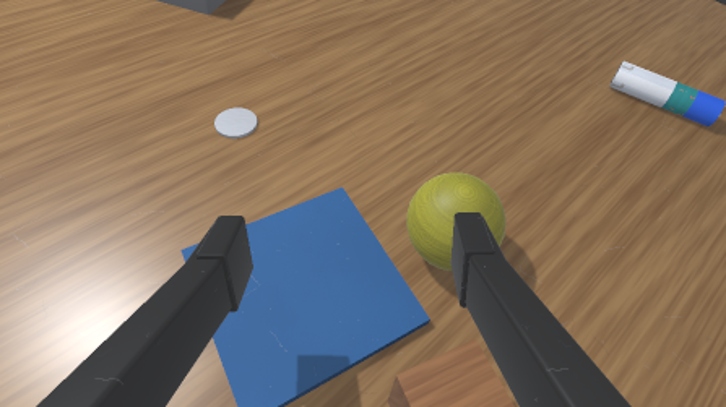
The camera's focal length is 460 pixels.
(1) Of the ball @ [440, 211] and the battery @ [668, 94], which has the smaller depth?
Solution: The ball
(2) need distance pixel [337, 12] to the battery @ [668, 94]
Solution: 233 mm
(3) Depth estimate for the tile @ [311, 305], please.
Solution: 190 mm
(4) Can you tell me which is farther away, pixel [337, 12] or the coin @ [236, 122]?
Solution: Pixel [337, 12]
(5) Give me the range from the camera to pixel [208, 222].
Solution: 217 mm
